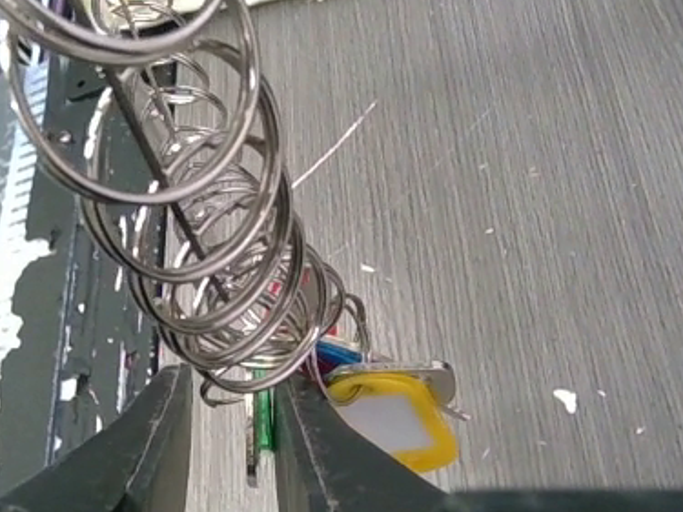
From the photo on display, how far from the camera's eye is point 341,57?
414 mm

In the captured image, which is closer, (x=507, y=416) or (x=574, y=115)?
(x=507, y=416)

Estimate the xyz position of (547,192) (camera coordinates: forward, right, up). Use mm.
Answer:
(335, 90, 28)

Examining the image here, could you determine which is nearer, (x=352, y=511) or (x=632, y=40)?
(x=352, y=511)

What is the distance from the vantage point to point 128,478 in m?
0.08

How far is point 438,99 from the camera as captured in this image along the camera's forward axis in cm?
37.8

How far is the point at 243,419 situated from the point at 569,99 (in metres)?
0.21

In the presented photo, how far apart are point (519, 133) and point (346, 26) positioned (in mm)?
130

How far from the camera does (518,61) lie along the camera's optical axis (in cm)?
37.2

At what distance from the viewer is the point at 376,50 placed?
1.337 ft

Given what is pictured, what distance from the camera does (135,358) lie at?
14.58 inches

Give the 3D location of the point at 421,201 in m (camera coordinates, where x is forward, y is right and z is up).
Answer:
(0.355, 0.037, 0.026)

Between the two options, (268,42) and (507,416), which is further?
(268,42)

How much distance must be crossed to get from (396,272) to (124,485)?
26.6cm

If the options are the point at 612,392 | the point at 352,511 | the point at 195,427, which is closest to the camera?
the point at 352,511

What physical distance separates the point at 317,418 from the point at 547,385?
0.679 feet

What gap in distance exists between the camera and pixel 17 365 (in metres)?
0.39

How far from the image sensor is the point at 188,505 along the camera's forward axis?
0.32 meters

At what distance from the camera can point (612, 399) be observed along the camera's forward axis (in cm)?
28.7

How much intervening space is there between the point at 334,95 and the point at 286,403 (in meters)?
0.30

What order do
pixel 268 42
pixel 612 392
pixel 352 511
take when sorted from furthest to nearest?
pixel 268 42 > pixel 612 392 > pixel 352 511

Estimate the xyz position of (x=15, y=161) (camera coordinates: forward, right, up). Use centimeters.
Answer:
(47.4, -22.5, 6.6)
